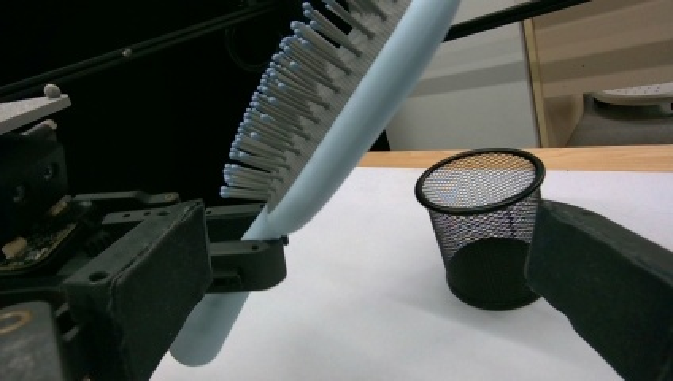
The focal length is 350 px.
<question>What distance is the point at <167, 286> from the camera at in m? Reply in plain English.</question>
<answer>About 0.07 metres from the camera.</answer>
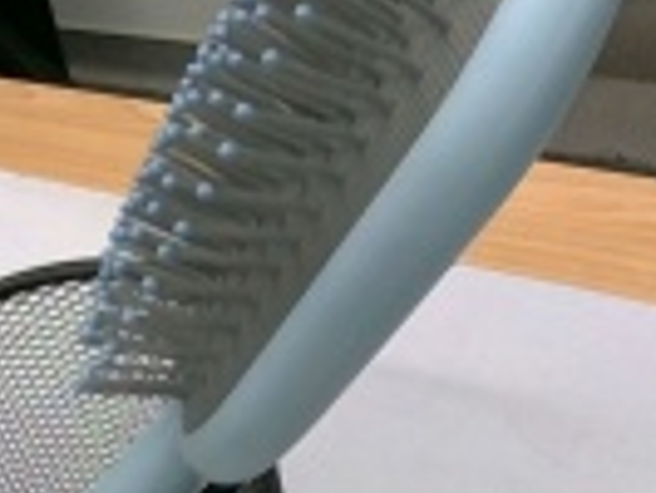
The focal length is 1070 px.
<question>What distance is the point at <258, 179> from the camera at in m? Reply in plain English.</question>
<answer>About 0.14 metres from the camera.</answer>
